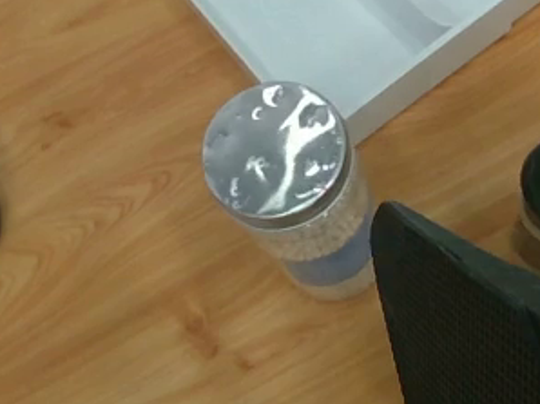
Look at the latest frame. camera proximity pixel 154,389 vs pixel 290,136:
pixel 290,136
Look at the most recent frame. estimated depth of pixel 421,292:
12.7 centimetres
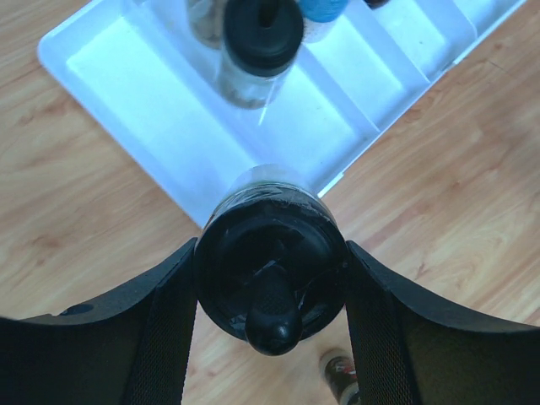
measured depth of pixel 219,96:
34.3 centimetres
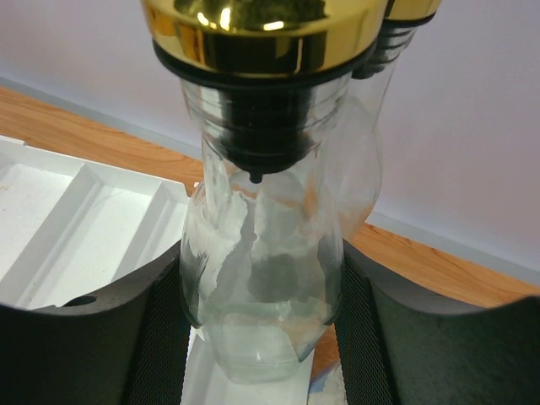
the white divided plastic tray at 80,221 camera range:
31.8 centimetres
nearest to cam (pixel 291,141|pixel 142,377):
pixel 291,141
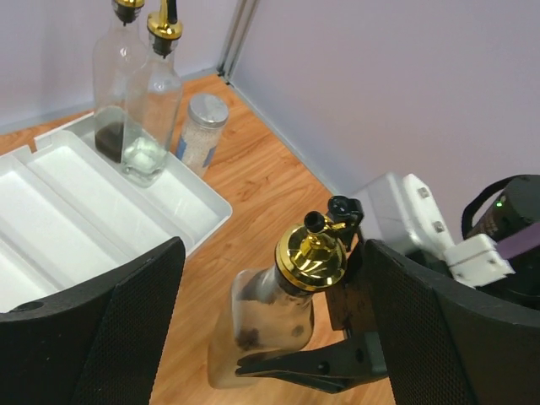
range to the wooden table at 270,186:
63.8 centimetres
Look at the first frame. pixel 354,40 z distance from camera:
44.1 centimetres
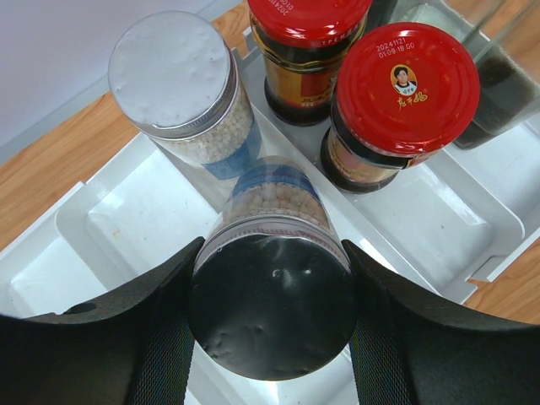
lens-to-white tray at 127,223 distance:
29.2 centimetres
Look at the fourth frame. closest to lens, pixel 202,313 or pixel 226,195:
pixel 202,313
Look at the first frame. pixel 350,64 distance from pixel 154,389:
22.3 centimetres
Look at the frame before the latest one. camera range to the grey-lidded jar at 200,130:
46.8 centimetres
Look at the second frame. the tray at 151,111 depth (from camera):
33.3 centimetres
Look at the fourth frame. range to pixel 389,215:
15.0 centimetres
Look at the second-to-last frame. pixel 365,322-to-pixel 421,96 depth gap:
36.9 centimetres
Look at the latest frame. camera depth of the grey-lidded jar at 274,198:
13.2 centimetres
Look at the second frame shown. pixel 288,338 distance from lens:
9.3 centimetres
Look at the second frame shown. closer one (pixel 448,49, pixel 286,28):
pixel 286,28
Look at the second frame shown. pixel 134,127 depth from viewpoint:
33.0 centimetres
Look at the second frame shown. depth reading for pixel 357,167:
37.1 centimetres
